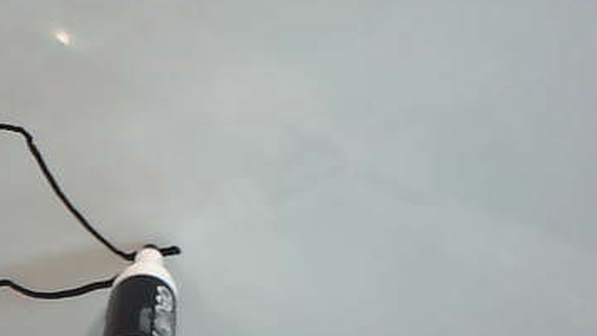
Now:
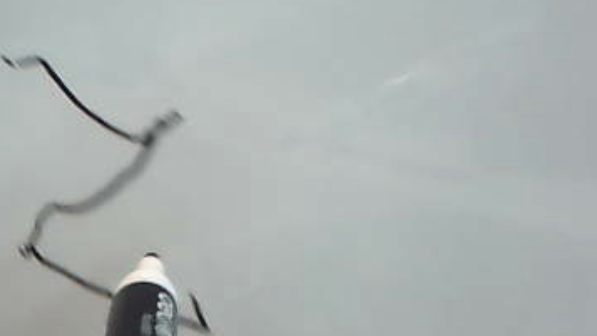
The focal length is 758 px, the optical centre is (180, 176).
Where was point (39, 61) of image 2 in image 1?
[20, 131]
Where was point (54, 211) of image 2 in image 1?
[4, 285]
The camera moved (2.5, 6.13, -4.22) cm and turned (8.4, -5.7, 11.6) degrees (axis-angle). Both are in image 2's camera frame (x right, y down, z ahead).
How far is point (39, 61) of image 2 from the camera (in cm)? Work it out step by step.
In image 1: (20, 131)
Lens distortion: small
With the camera's turn undone = (20, 131) rotated by (-8.4, 5.7, -11.6) degrees = (102, 267)
Disparity in y = 267 − 61 = 206 px
Pixels from centre = 267 − 176 = 91 px
Depth = (focal length × move down − pixels from centre × move ahead) / disparity = (758 × 6.13 − 91 × (-4.22)) / 206 = (4646.54 − (-384.02)) / 206 = 5030.56 / 206 = 24.4 cm
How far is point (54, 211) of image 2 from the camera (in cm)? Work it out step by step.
In image 1: (4, 285)
Lens distortion: small
With the camera's turn undone = (4, 285) rotated by (-8.4, 5.7, -11.6) degrees = (114, 425)
Disparity in y = 425 − 211 = 214 px
Pixels from centre = 425 − 176 = 249 px
Depth = (focal length × move down − pixels from centre × move ahead) / disparity = (758 × 6.13 − 249 × (-4.22)) / 214 = (4646.54 − (-1050.78)) / 214 = 5697.32 / 214 = 26.6 cm
